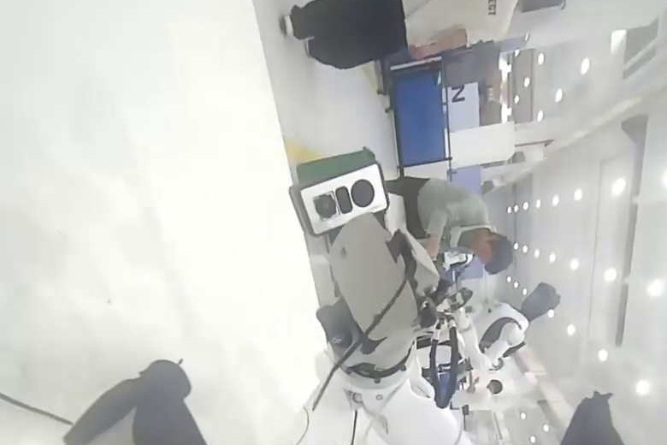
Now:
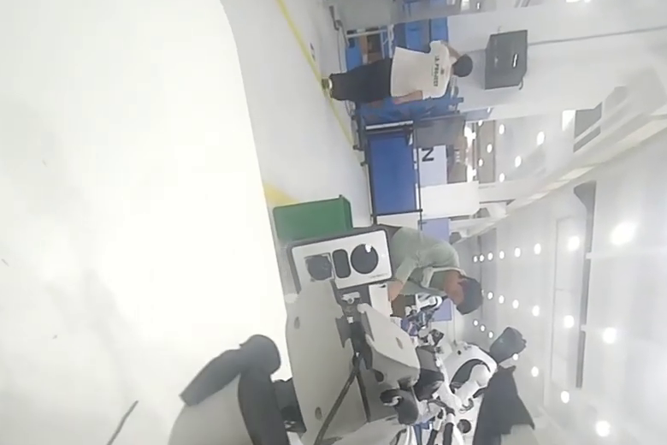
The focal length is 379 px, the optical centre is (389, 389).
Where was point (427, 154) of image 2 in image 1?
[458, 93]
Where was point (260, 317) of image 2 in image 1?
[288, 277]
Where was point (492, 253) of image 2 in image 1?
[527, 202]
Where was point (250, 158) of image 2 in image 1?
[271, 114]
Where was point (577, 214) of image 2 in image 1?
[625, 153]
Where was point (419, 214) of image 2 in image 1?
[448, 163]
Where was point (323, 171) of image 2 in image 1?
[346, 121]
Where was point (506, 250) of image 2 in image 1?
[543, 198]
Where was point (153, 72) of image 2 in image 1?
[173, 31]
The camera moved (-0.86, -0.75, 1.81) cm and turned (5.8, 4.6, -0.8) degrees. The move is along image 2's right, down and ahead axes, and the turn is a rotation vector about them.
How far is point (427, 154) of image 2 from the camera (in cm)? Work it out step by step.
Same point in image 1: (458, 93)
Lens distortion: small
Corrected for the turn = (458, 93) rotated by (-5.8, -4.6, 0.8) degrees = (427, 154)
Shift in x = 427 - 427 = 0 px, too small to triangulate
Depth ≈ 532.7 cm
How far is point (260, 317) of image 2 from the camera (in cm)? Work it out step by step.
Same point in image 1: (288, 277)
Lens distortion: small
Corrected for the turn = (288, 277) rotated by (-5.8, -4.6, 0.8) degrees = (259, 314)
Shift in y = 314 - 317 = -3 px, too small to triangulate
Depth ≈ 55.9 cm
